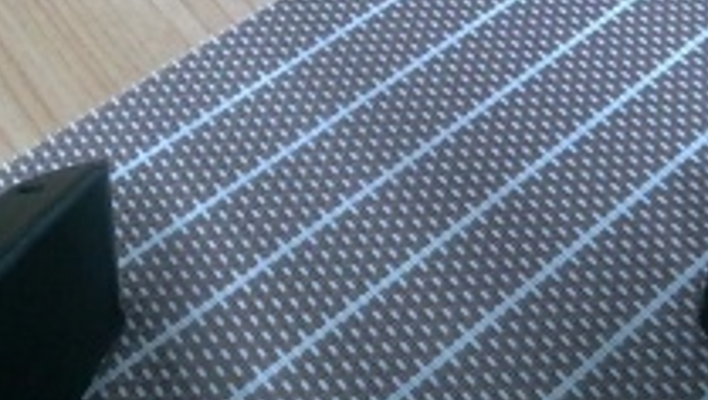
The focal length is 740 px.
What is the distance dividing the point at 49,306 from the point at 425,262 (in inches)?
2.04

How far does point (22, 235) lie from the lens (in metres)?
0.069

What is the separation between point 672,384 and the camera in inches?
3.89

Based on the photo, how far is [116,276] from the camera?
0.098 metres

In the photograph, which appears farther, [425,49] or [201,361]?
[425,49]

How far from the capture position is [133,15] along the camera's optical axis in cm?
12.4

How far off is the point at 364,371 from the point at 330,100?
0.043m

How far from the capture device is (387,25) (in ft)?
0.405

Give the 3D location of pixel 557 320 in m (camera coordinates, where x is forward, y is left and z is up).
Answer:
(0.102, -0.028, -0.016)

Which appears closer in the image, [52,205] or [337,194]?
[52,205]

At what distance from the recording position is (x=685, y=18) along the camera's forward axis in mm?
125

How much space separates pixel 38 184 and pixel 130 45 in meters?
0.047

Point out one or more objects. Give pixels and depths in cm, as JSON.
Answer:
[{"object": "mat", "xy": [503, 137], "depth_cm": 11.4}]

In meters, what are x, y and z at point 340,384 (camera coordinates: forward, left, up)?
(0.098, 0.002, -0.024)

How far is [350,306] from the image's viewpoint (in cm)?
10.2

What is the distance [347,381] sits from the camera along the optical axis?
9.8 cm

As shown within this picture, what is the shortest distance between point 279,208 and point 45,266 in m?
0.042

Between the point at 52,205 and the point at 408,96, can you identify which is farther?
the point at 408,96
